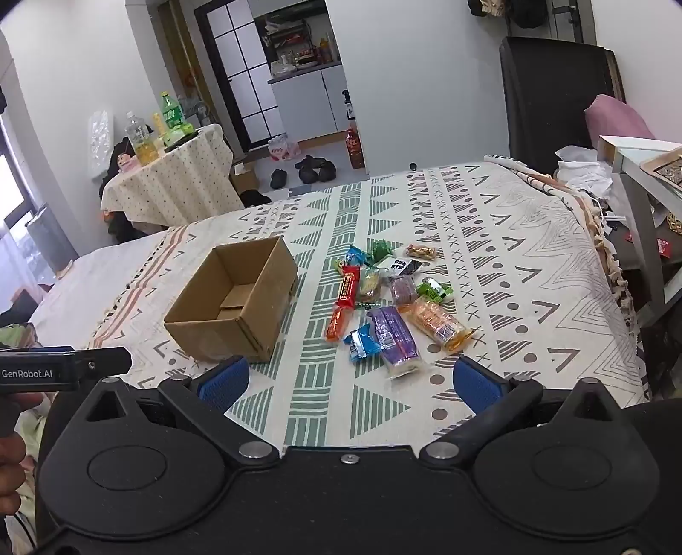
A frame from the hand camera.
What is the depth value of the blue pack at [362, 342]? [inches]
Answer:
16.0 inches or so.
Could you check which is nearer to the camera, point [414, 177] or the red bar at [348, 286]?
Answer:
The closer one is the red bar at [348, 286].
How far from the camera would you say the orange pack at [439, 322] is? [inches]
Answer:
The orange pack at [439, 322] sits about 15.6 inches away.
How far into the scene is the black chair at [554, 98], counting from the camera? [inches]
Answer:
It's roughly 23.8 inches from the lens.
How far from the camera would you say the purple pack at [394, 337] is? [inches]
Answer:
I'd say 15.8 inches.
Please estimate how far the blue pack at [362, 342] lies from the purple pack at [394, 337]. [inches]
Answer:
The distance is about 1.6 inches.
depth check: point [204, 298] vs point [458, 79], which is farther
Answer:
Point [458, 79] is farther.
